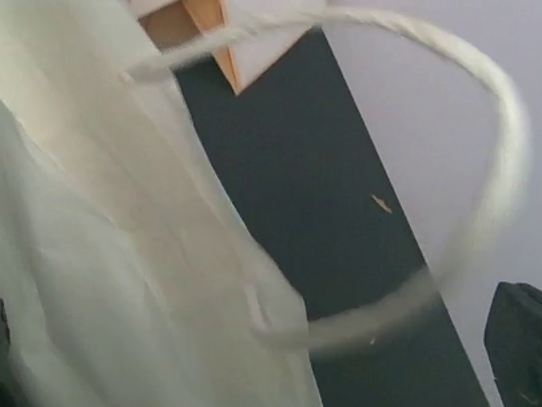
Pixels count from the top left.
Prompt: Do I correct left or right to get aligned with the white bag seen at (112, 234)?
Response: I'd say left.

Prompt: Would the white bag seen at (112, 234) remain out ahead of the end effector after it moves 130 mm forward? (yes/no)
Response: No

